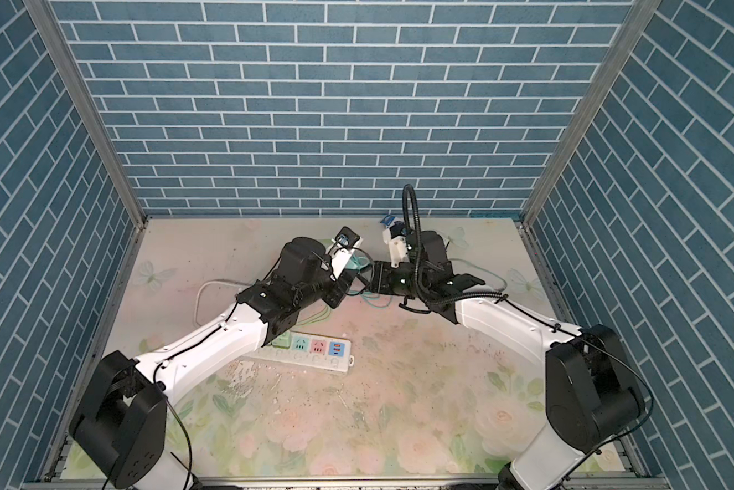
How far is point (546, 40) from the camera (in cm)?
88.5
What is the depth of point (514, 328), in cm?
55.7
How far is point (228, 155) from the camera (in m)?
1.11
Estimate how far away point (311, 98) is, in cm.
98.4
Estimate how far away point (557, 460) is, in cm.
54.9
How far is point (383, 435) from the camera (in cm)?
84.2
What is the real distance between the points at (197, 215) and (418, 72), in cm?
76.0
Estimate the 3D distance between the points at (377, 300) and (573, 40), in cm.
72.8
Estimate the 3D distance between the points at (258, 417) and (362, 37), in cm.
83.9
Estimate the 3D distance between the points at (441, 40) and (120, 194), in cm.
93.7
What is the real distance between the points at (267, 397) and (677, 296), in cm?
82.5
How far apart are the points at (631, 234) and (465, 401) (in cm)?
50.0
